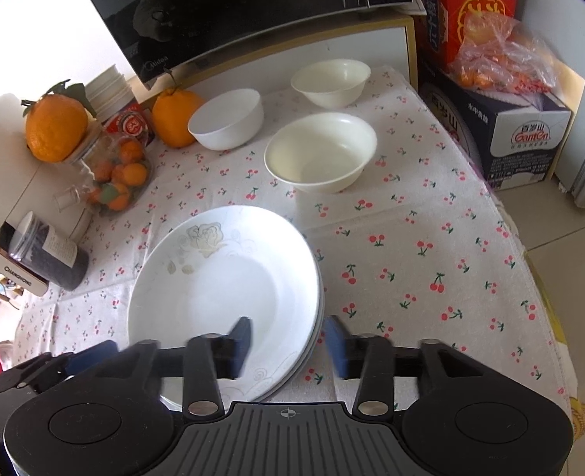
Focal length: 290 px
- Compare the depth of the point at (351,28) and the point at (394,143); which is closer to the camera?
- the point at (394,143)
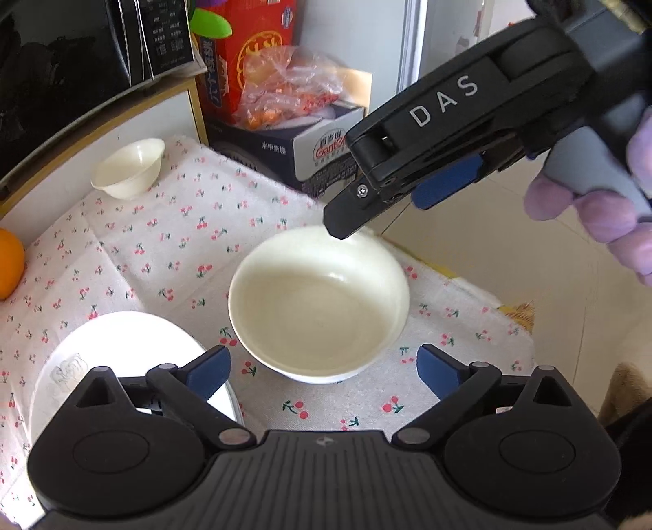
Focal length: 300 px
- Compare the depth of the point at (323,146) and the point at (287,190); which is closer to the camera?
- the point at (287,190)
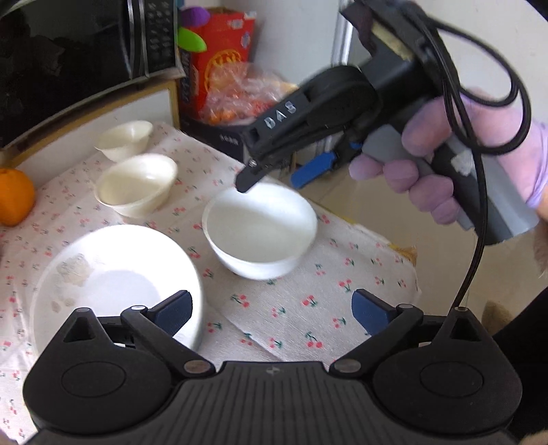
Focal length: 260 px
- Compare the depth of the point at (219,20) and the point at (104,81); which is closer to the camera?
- the point at (104,81)
